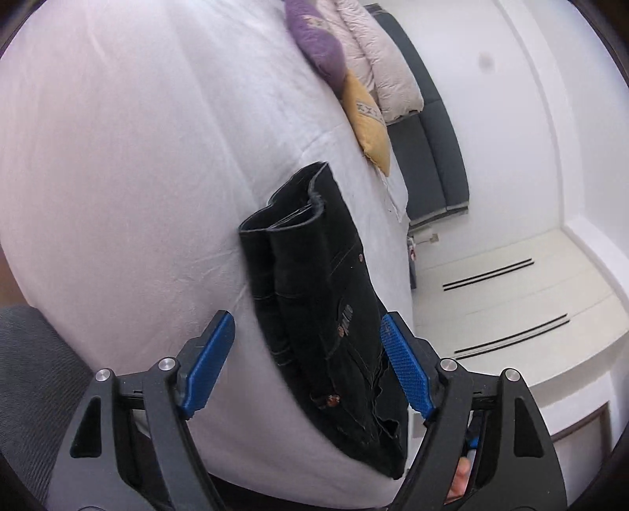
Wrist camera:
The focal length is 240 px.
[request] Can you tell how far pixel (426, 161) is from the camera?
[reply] 176.8 cm
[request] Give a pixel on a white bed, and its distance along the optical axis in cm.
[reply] (138, 157), 12.2 cm
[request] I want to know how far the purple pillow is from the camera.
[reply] 58.7 cm
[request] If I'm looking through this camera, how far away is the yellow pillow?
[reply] 86.1 cm
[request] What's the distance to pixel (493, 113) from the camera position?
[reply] 138.3 cm
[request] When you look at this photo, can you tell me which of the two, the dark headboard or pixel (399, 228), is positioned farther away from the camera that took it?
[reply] the dark headboard
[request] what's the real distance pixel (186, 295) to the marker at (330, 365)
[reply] not in this picture
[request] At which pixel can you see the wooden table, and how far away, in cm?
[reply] not in view
